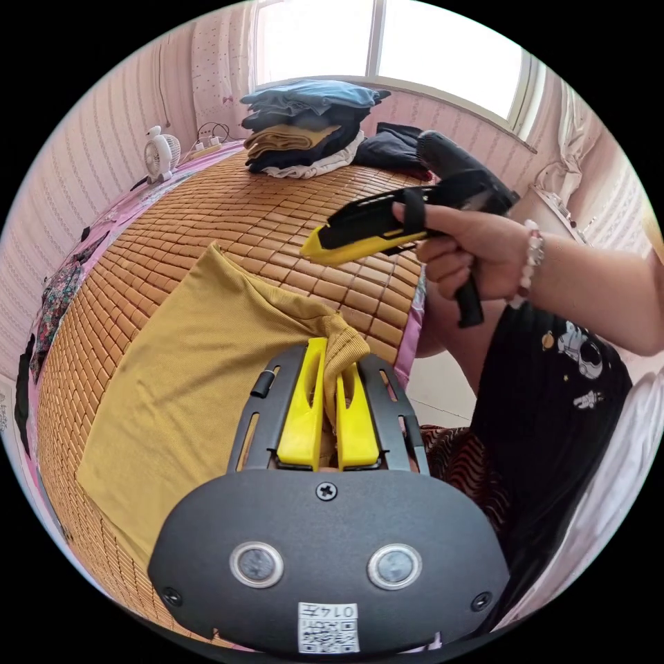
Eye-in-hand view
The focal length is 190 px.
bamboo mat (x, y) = (x=228, y=207)
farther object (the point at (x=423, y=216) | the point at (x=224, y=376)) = point at (x=224, y=376)
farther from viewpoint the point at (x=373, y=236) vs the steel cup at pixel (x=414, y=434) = Not in the image
